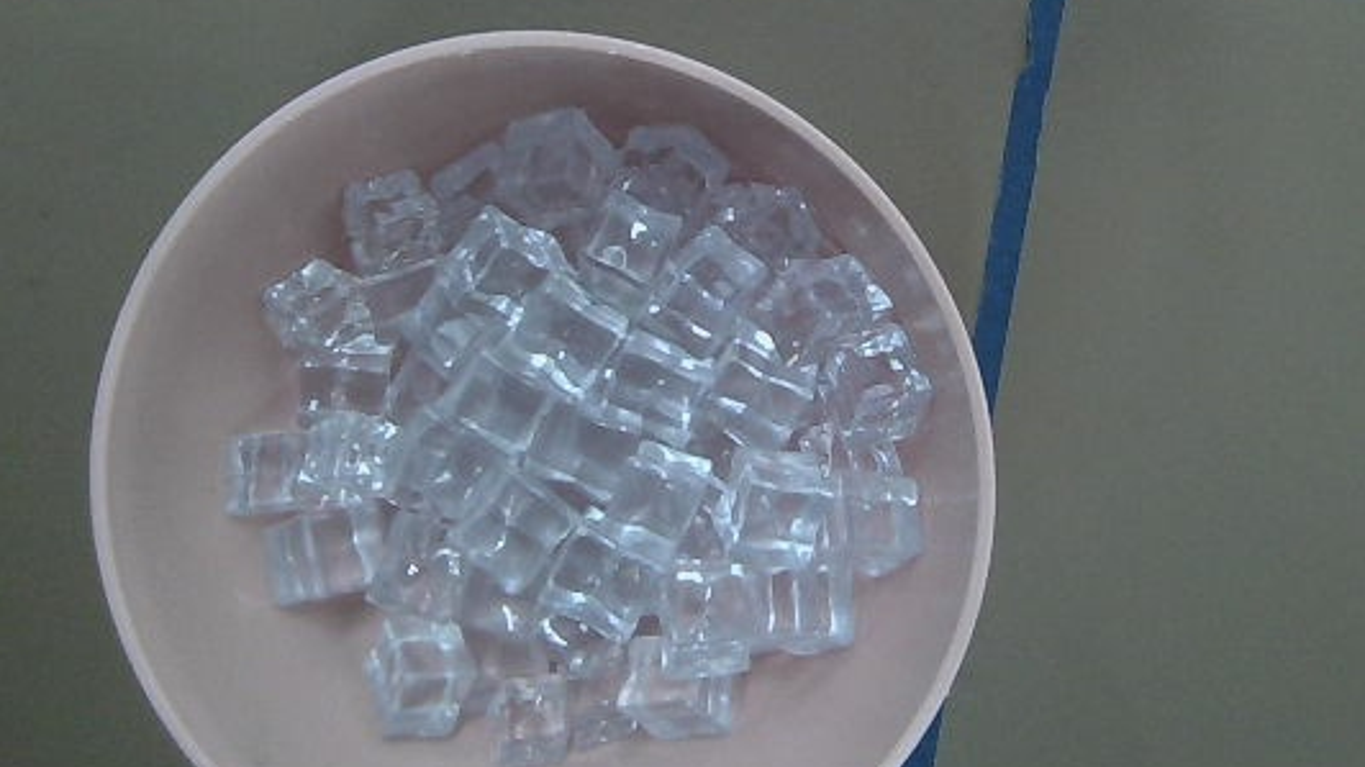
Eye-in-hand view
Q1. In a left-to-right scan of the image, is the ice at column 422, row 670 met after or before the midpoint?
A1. Before.

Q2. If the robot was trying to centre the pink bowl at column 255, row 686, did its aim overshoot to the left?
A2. No.

